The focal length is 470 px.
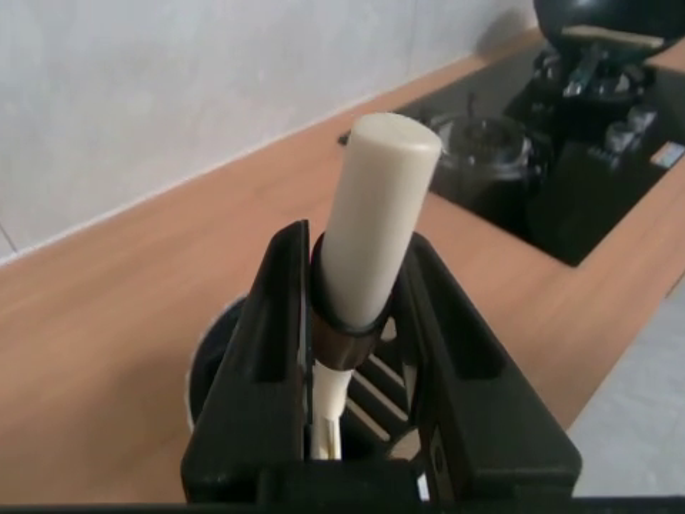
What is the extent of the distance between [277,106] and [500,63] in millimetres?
557

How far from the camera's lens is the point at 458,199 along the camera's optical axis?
2.257 ft

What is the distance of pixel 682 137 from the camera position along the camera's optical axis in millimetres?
828

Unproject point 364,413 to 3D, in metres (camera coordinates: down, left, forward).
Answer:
(0.077, -0.010, 0.228)

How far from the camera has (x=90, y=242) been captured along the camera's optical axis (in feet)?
1.866

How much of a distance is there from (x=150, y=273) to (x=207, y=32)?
1.069 ft

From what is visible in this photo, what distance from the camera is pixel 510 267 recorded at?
0.593m

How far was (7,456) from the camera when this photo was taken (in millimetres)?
371

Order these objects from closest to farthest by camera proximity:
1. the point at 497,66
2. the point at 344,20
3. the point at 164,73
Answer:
1. the point at 164,73
2. the point at 344,20
3. the point at 497,66

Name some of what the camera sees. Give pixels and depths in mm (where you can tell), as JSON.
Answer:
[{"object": "black cooktop", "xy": [575, 157], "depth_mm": 781}, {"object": "utensil", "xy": [377, 200]}, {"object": "dark pan", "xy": [615, 14]}]

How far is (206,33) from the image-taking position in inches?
23.49

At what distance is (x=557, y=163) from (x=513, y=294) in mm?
322

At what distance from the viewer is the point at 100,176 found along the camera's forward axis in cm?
59.2

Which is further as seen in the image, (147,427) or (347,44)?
(347,44)

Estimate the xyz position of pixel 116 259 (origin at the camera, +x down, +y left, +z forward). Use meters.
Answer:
(0.003, 0.279, 0.549)

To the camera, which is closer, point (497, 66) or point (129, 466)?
point (129, 466)

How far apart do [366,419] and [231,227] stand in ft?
1.416

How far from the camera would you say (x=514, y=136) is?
79.6 cm
